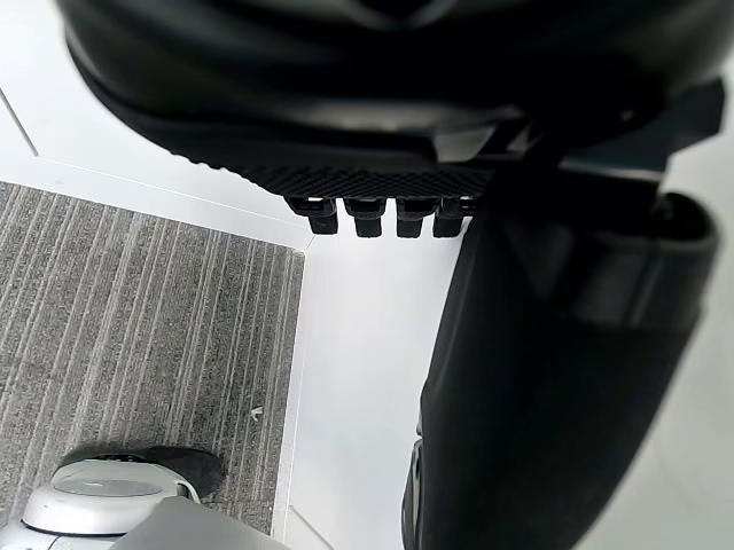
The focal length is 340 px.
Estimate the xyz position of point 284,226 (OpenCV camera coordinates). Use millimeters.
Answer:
(-171, -118, 613)

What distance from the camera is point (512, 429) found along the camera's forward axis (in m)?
0.063

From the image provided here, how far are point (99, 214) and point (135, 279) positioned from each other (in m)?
0.122

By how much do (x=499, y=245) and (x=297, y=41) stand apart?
1.85 inches

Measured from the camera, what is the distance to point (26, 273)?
0.498 metres

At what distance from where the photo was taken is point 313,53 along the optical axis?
0.137 feet

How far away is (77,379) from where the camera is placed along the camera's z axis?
491 mm

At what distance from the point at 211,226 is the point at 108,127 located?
0.225 metres

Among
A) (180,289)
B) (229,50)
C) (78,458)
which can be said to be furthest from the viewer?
(180,289)

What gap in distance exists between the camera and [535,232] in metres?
0.064

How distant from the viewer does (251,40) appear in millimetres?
40

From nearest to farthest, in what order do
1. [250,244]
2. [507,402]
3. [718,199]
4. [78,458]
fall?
1. [507,402]
2. [718,199]
3. [78,458]
4. [250,244]

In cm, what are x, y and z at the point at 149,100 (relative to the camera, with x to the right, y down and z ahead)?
(-3.1, -2.5, 4.6)

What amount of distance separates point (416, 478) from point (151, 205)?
0.654 m

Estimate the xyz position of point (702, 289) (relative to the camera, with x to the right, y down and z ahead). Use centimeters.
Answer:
(7.0, -0.1, 7.5)

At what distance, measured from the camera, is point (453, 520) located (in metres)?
0.066

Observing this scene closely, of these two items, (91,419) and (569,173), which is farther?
(91,419)

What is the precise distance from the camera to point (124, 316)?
536 mm

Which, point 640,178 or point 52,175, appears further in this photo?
point 52,175

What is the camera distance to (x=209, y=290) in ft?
1.972

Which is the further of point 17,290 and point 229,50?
point 17,290

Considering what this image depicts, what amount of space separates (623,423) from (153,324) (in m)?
0.633

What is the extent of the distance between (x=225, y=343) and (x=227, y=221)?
0.213 meters
